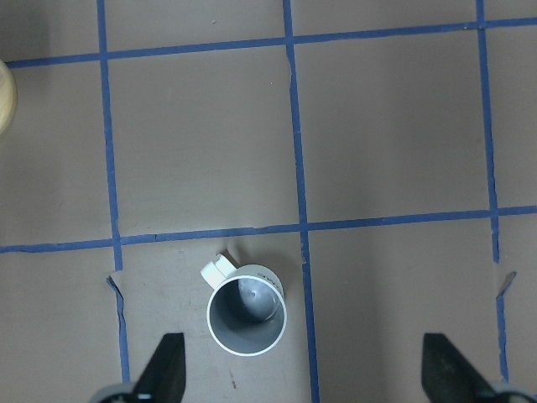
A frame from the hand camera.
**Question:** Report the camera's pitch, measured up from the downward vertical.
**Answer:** about 2°

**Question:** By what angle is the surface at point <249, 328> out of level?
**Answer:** about 88°

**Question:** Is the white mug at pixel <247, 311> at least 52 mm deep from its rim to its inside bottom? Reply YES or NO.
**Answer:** YES

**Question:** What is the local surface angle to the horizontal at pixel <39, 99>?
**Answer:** about 0°

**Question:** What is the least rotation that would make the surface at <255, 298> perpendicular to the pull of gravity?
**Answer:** about 1°

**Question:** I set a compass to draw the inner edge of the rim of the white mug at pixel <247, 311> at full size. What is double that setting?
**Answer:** about 79 mm

